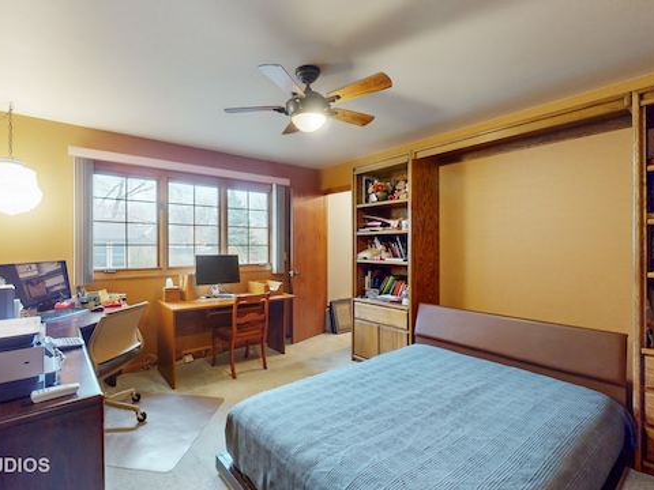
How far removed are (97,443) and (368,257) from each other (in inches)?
120

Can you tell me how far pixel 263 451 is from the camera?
1476 mm

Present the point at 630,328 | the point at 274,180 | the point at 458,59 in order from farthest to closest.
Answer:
1. the point at 274,180
2. the point at 630,328
3. the point at 458,59

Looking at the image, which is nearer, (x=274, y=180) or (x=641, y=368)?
(x=641, y=368)

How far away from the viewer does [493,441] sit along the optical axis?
4.97 feet

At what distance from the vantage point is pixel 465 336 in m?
2.87

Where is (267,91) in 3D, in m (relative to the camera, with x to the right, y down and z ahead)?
(-0.44, -1.09, 2.33)

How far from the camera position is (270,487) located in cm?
142

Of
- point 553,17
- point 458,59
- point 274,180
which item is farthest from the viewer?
point 274,180

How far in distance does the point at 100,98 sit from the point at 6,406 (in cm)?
218

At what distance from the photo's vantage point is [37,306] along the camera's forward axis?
242cm

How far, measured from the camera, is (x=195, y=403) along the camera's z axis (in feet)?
8.60

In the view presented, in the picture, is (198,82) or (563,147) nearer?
(198,82)

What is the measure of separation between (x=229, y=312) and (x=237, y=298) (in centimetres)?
66

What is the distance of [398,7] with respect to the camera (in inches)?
63.2

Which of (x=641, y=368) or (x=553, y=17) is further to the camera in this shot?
(x=641, y=368)

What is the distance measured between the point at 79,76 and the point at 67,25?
565mm

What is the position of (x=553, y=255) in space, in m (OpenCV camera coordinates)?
(1.78, 0.08, 2.88)

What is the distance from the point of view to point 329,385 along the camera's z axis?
6.44 ft

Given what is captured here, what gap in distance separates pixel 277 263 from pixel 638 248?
321 cm

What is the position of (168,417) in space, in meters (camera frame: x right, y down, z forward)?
(-1.20, 1.29, 2.38)

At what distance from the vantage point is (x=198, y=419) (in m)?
2.39

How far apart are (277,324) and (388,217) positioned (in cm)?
185
